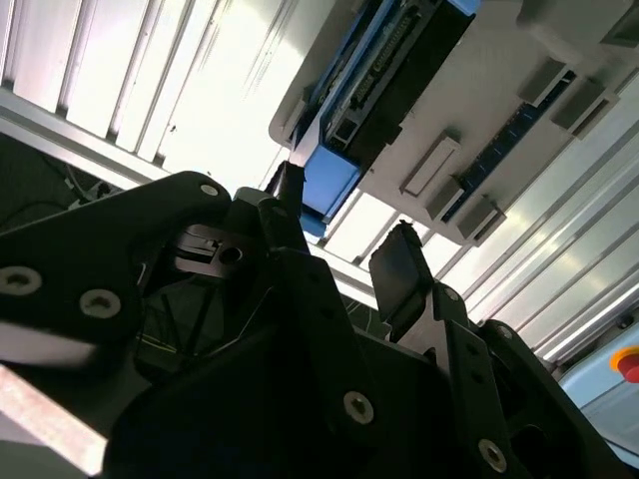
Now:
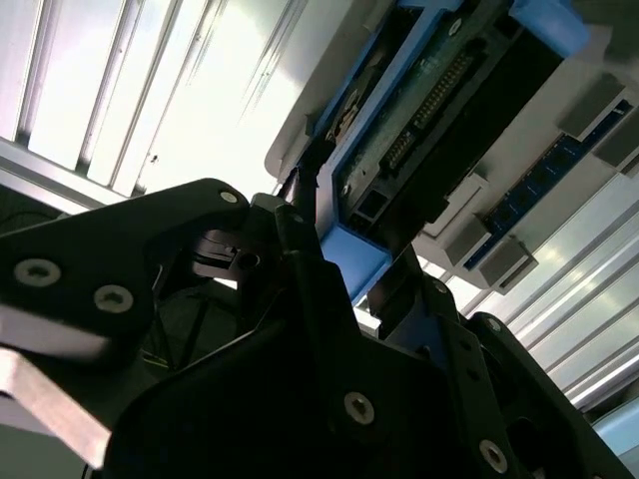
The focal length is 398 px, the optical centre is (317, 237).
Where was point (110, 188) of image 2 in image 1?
[135, 154]
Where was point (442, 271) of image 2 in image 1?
[425, 229]
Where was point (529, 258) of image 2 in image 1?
[498, 213]
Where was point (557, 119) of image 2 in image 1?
[518, 90]
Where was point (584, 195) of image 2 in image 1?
[546, 158]
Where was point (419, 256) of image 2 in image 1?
[407, 217]
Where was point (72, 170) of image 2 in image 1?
[103, 138]
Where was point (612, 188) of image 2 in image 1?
[570, 153]
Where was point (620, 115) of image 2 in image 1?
[567, 83]
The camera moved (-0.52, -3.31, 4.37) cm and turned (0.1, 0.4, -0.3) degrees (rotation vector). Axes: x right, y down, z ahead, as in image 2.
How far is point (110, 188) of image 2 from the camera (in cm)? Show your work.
In image 1: (135, 154)
Lens distortion: small
Without the rotation = (135, 154) rotated by (-0.1, -0.4, 0.3) degrees = (132, 153)
Shift in y = 153 - 188 = -35 px
Pixels from centre = 153 - 237 = -84 px
Depth = (focal length * move down - pixels from centre * move ahead) / shift = (398 * (-3.31) - (-84) * 4.37) / (-35) = (-1317.38 - (-367.08)) / (-35) = -950.3 / (-35) = 27.2 cm
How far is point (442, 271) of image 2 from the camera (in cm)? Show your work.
In image 1: (425, 229)
Lens distortion: small
Without the rotation = (425, 229) rotated by (-0.1, -0.4, 0.3) degrees = (422, 230)
Shift in y = 230 - 271 = -41 px
Pixels from centre = 230 - 237 = -7 px
Depth = (focal length * move down - pixels from centre * move ahead) / shift = (398 * (-3.31) - (-7) * 4.37) / (-41) = (-1317.38 - (-30.59)) / (-41) = -1286.79 / (-41) = 31.4 cm
